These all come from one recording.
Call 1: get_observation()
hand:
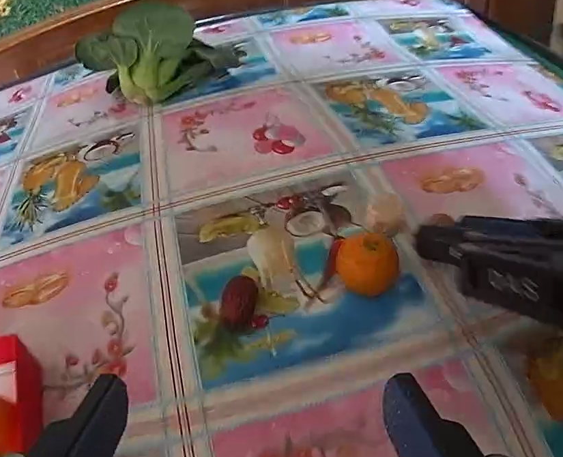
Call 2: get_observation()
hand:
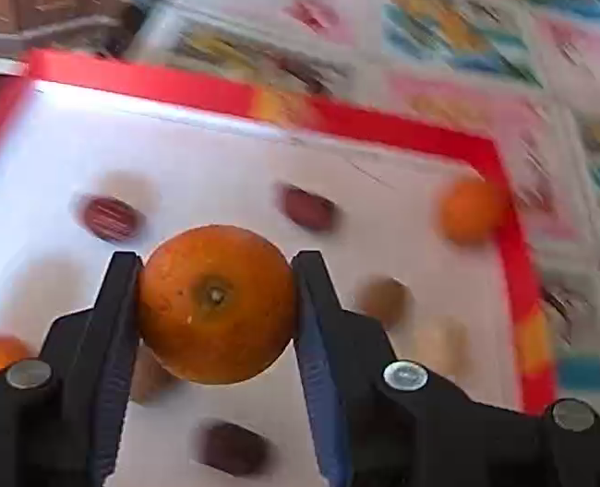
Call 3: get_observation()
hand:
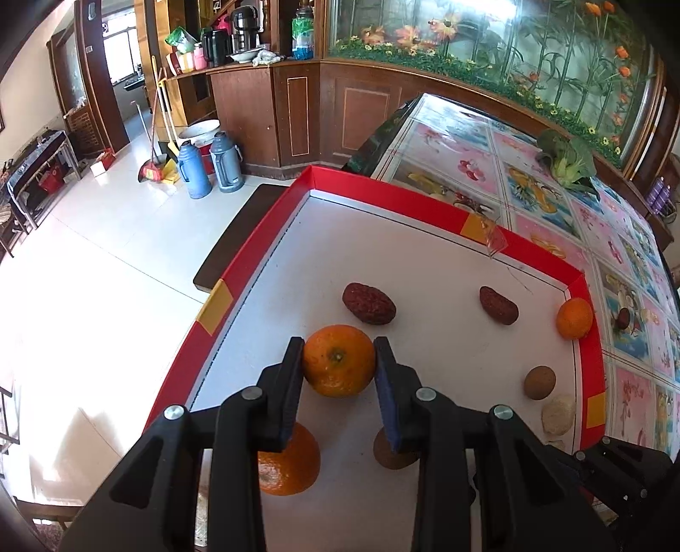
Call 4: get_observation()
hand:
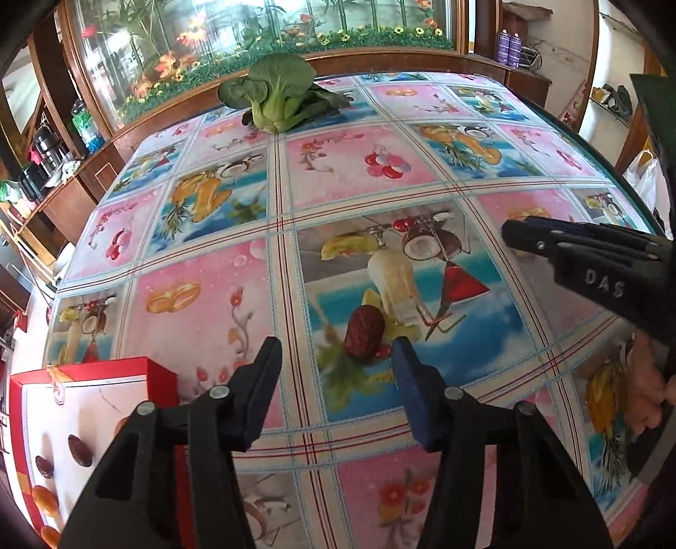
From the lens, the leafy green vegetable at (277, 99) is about twenty-five centimetres away.
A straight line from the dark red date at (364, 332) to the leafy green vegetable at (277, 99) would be twenty-eight centimetres long.
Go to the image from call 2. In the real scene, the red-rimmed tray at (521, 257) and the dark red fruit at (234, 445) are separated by sixteen centimetres, point to point.
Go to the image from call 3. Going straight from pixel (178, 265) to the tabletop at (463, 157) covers one hundred twenty-six centimetres.
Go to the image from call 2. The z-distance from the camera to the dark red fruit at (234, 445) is nineteen centimetres.
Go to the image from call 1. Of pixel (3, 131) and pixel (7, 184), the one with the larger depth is pixel (3, 131).
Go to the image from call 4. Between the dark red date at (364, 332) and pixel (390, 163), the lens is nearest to the dark red date at (364, 332).
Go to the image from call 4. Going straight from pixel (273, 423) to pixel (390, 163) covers twenty-two centimetres.
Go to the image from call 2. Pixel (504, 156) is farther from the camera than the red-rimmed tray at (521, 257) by eight centimetres.
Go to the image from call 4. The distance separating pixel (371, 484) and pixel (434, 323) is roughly nine centimetres.
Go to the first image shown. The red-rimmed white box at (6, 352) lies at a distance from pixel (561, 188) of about thirty-nine centimetres.
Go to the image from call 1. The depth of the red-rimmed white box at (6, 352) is eighteen centimetres.
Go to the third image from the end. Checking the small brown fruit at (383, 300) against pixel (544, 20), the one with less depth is the small brown fruit at (383, 300).
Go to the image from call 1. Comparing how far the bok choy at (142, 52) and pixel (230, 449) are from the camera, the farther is the bok choy at (142, 52).
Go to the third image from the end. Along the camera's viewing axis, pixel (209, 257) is eleven centimetres out.
